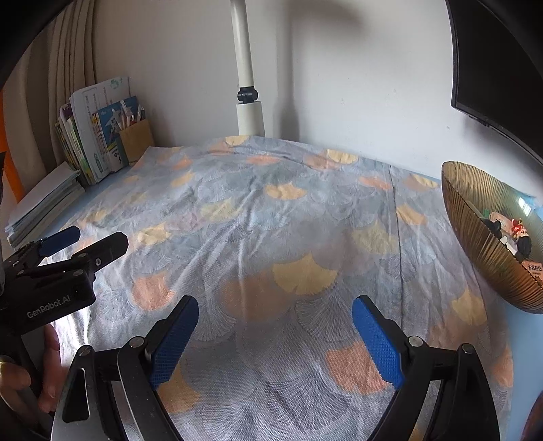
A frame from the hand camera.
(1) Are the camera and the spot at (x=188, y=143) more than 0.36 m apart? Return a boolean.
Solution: True
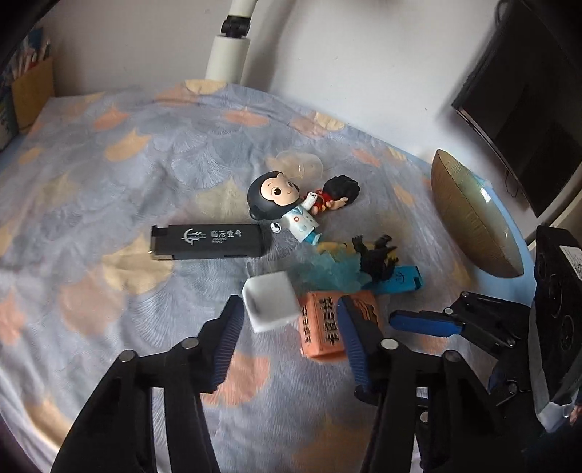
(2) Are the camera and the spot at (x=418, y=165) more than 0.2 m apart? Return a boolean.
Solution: True
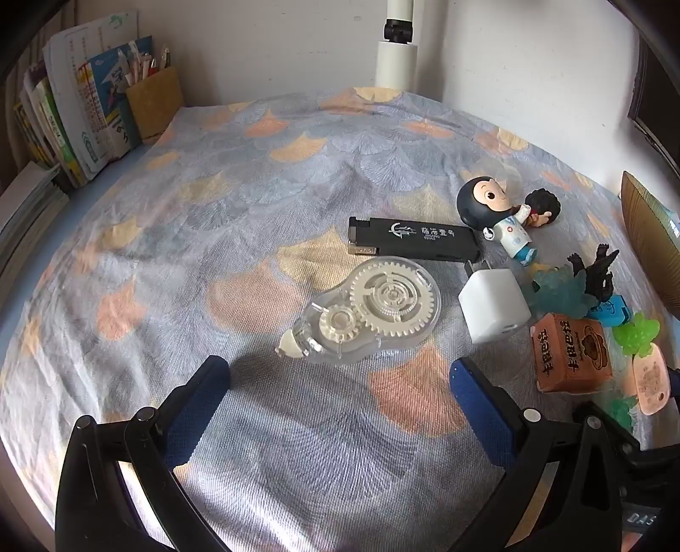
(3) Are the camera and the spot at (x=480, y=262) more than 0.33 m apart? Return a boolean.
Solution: False
